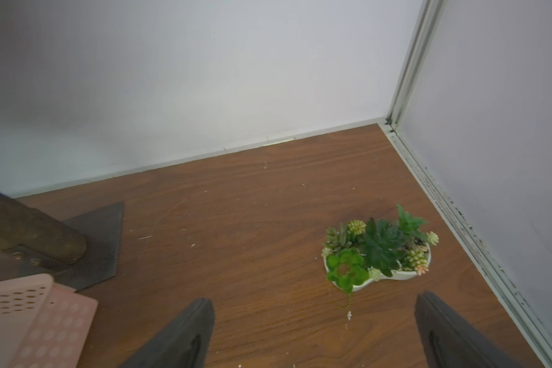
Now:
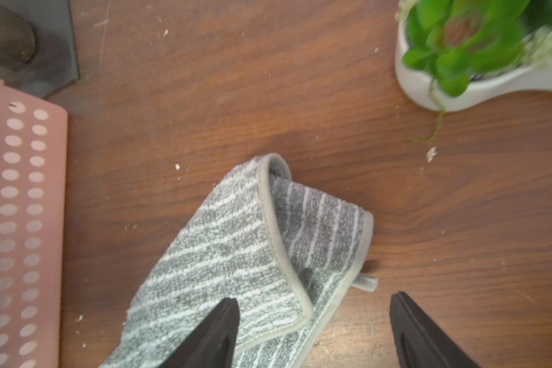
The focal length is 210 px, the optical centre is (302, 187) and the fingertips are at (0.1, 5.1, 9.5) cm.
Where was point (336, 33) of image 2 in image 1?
[295, 248]
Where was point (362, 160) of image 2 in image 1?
[314, 323]
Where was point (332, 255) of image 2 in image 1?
out of view
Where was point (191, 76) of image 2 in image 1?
[207, 273]
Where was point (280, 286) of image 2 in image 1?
out of view
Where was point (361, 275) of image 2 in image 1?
out of view
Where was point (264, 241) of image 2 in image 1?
out of view
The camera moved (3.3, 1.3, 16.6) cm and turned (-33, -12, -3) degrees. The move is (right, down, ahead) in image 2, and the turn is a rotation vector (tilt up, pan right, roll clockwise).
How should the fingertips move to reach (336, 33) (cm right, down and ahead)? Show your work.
Same point in image 1: (295, 248)
Lens distortion: small, but non-square pixels can throw off triangulation
Estimated depth ≈ 17.8 cm
Right of the camera ≈ 2.8 cm
Down from the camera ≈ -12.2 cm
From the fingertips = (right, down, depth) − fingertips = (2.8, -12.2, 17.8) − (0.1, 5.1, 9.5) = (2.7, -17.3, 8.3) cm
Is that point where the fingertips would close? no
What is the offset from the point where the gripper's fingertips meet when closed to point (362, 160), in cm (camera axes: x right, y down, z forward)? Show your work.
Same point in image 1: (314, 323)
Lens distortion: small, but non-square pixels can throw off triangulation
Estimated depth ≈ 16.6 cm
Right of the camera = (x − centre x) × depth / focal length = (362 − 302) × 16.6 / 210 = 4.7 cm
Down from the camera = (y − centre y) × depth / focal length = (160 − 187) × 16.6 / 210 = -2.1 cm
From the fingertips = (right, down, depth) − fingertips = (4.7, -2.1, 16.6) − (0.1, 5.1, 9.5) = (4.6, -7.2, 7.1) cm
Is that point where the fingertips would close? no
